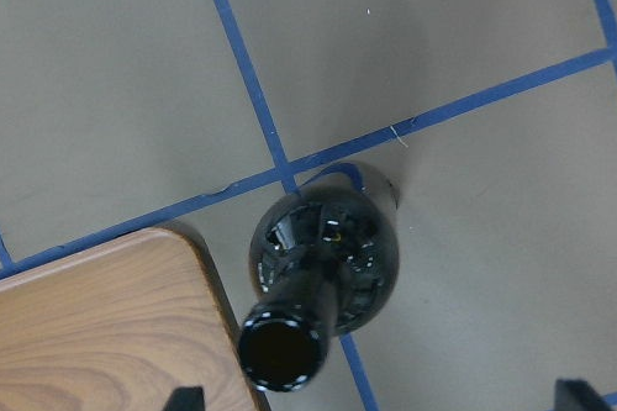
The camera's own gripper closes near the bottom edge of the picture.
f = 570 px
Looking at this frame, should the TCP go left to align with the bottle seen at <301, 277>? Yes
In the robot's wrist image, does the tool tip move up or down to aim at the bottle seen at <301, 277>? Up, in the image.
